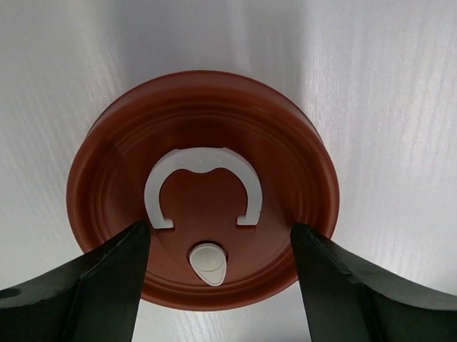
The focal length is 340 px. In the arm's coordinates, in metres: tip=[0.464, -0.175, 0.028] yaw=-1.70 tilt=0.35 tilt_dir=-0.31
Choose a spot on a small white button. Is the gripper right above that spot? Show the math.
Small white button: pixel (207, 258)
Where the gripper would land: (222, 229)
Gap right in the image ≈ -0.007 m
Gap up in the image ≈ -0.013 m
Image right, in the arm's axes = (cos(yaw), sin(yaw)) = (cos(-1.70), sin(-1.70)) = (-0.129, -0.992)
Image up, in the arm's axes = (-sin(yaw), cos(yaw)) = (0.992, -0.129)
Move = gap right × image right + gap up × image up = -0.007 × (-0.129, -0.992) + (-0.013) × (0.992, -0.129) = (-0.012, 0.009) m
Target = tip + move = (0.464, -0.175) + (-0.012, 0.009) = (0.452, -0.166) m
Length of the move = √((-0.012)² + 0.009²) = 0.015 m
Lined up (within 0.02 m)? 0.015 < 0.02, so yes
